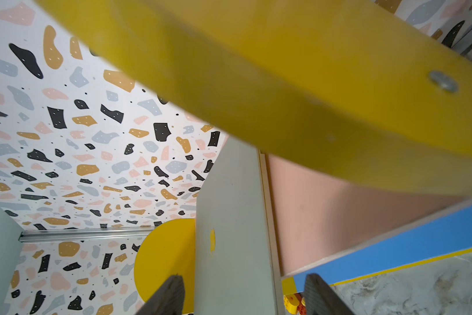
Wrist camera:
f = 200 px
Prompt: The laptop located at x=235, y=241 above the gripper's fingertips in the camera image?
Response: yes

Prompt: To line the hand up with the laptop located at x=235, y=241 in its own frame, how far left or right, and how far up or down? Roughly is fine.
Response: left: 0.01 metres, down: 0.06 metres

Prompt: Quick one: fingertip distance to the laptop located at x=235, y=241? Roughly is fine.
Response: 0.11 metres

